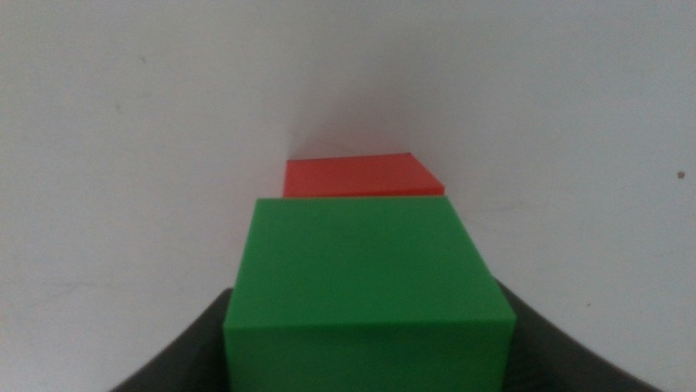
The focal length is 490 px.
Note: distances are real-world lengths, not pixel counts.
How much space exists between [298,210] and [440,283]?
44mm

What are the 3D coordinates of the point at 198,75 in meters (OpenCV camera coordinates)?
(-0.052, -0.042, 0.172)

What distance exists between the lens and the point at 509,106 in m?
0.188

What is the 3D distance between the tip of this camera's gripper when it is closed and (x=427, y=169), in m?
0.085

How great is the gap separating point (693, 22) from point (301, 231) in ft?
0.581

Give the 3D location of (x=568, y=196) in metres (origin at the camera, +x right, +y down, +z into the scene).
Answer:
(0.091, 0.000, 0.204)

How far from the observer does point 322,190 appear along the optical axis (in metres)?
0.154

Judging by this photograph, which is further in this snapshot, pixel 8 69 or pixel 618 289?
pixel 618 289

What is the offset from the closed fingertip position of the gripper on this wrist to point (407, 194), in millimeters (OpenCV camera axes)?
(15, -32, 36)

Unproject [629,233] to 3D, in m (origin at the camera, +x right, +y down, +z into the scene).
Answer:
(0.120, 0.016, 0.211)

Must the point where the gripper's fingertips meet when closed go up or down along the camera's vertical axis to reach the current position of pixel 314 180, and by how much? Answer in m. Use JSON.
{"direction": "up", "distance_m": 0.036}

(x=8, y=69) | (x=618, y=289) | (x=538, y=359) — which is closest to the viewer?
(x=538, y=359)

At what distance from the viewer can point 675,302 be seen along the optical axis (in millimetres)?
225

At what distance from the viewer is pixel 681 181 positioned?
205mm

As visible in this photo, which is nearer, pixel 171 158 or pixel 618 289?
pixel 171 158

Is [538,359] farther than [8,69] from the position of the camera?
No

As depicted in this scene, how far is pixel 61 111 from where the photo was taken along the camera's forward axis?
170 millimetres

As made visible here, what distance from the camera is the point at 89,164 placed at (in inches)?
6.92

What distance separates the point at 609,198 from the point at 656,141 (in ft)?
0.094

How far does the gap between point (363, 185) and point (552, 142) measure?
3.42 inches

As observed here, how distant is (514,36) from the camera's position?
0.596 feet

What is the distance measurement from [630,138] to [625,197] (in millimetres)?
25

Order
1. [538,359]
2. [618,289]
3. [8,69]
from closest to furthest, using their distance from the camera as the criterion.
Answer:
[538,359]
[8,69]
[618,289]

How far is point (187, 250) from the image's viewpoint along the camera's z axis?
18.9cm

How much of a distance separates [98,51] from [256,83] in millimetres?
53

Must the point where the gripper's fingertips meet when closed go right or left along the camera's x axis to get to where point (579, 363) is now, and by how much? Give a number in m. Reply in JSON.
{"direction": "right", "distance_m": 0.033}

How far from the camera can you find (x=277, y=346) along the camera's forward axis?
8.3 centimetres
